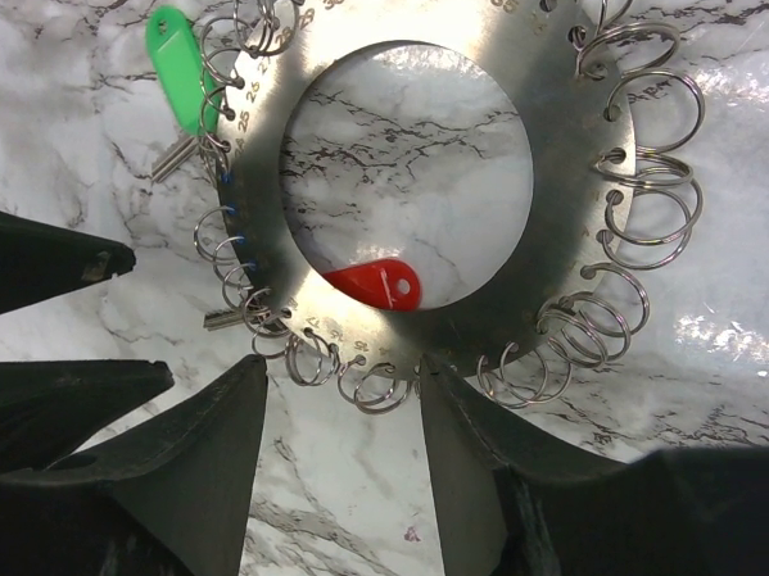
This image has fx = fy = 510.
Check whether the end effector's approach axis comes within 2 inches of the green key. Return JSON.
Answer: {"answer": false}
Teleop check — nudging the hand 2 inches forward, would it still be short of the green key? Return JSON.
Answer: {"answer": true}
